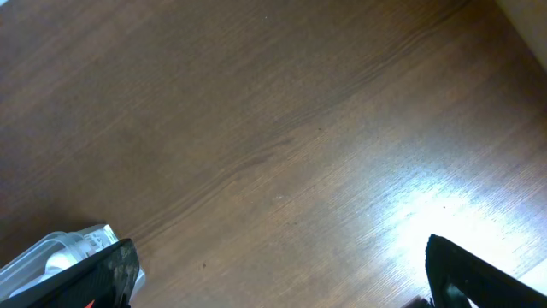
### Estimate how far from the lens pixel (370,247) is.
approximately 0.418 meters

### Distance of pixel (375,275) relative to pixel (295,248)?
approximately 0.129 meters

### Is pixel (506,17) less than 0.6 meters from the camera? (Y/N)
Y

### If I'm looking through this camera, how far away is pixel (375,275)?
approximately 0.418 meters

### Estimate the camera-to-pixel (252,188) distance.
approximately 0.417 meters

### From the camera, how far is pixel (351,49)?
approximately 0.417 meters

